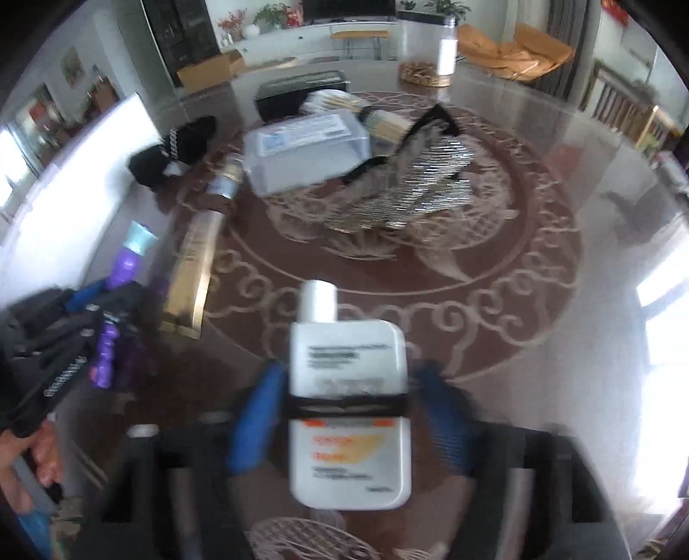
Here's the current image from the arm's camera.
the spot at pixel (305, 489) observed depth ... 3.4 inches.
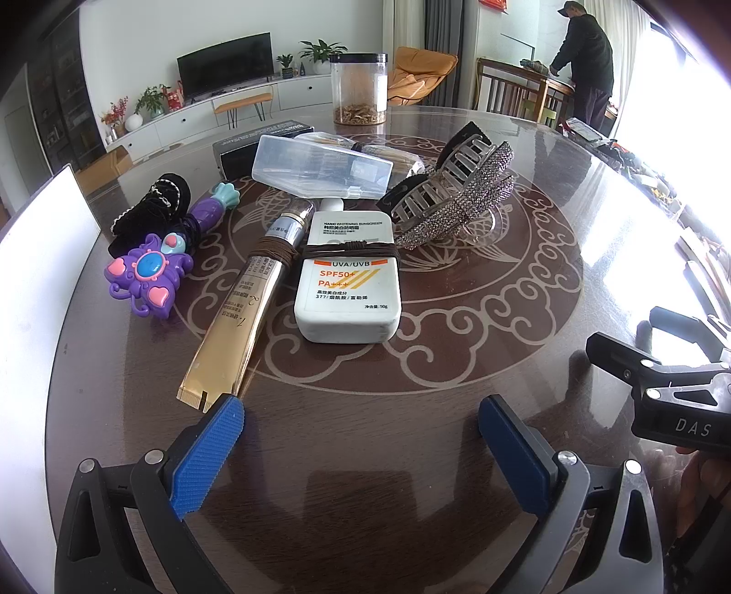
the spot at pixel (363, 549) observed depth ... 3.2 inches.
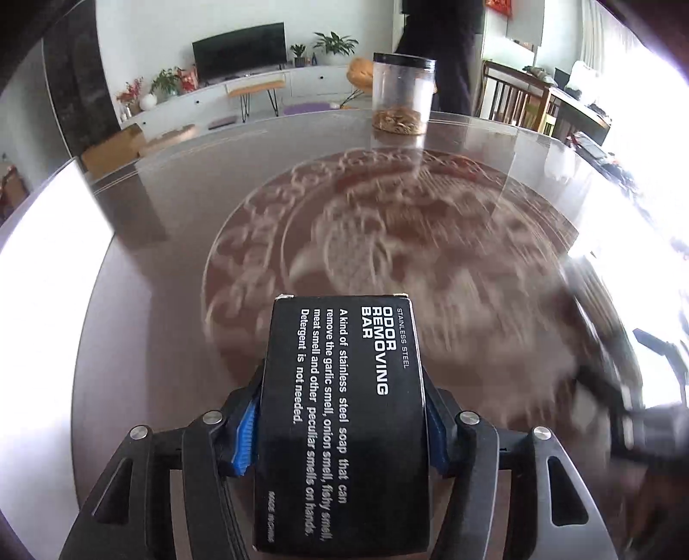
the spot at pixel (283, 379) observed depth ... 3.5 inches.
